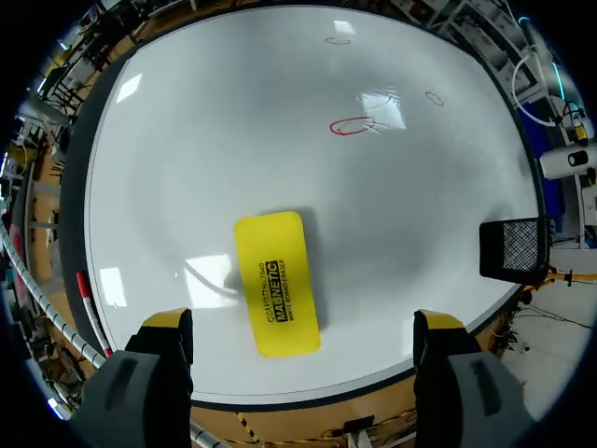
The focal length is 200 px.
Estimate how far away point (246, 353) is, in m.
0.151
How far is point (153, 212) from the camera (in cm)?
15.0
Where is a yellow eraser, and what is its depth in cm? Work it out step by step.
Location: (270, 240)
Endpoints: (244, 290), (309, 280)
Apparent size = √((309 - 244)² + (290 - 280)²) = 66 px
True size ≈ 4.6 cm
Depth = focal length · true size / apparent size = 200 · 4.6 / 66 = 13.9 cm
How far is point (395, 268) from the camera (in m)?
0.167
